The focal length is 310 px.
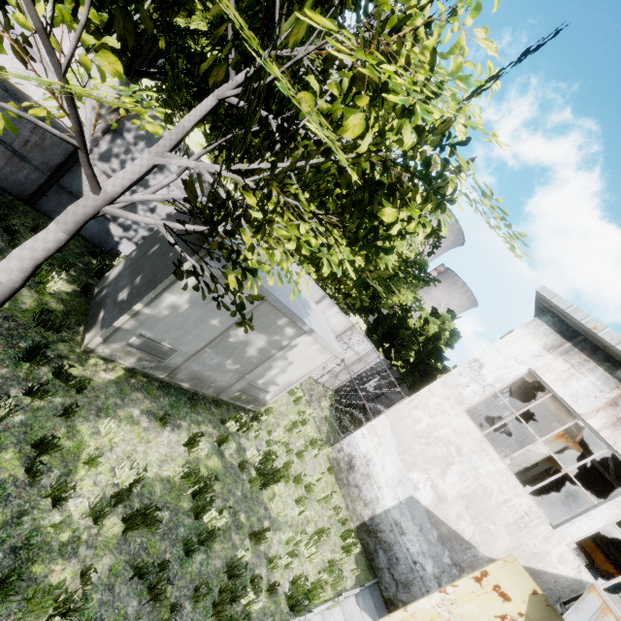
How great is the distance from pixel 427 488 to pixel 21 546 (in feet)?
33.9

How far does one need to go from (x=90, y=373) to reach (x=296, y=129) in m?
5.96

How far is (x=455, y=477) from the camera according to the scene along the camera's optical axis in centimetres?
1005

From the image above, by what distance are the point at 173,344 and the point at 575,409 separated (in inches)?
453

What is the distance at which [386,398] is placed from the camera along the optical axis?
74.6 ft

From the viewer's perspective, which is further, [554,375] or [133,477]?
[554,375]

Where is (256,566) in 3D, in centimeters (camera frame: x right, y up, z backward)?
(-111, -529, -643)

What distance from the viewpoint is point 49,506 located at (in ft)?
13.8

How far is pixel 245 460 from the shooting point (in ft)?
25.3

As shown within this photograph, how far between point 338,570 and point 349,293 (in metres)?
9.84

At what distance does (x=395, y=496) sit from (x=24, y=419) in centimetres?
1052

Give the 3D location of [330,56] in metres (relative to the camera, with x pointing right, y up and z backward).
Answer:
(0.22, 2.86, -3.50)

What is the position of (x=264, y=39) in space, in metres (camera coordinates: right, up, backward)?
(-0.42, 2.49, -2.85)

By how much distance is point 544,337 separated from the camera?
34.9ft

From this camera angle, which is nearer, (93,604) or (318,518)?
(93,604)

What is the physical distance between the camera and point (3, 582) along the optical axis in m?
3.38

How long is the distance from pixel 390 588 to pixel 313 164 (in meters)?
12.1

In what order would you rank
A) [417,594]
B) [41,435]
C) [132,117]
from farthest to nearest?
1. [417,594]
2. [132,117]
3. [41,435]

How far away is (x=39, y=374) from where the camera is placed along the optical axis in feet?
17.0

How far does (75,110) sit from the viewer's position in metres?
2.88

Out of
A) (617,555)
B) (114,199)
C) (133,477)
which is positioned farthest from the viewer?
(617,555)

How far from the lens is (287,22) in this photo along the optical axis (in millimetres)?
1862

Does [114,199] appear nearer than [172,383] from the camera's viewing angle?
Yes
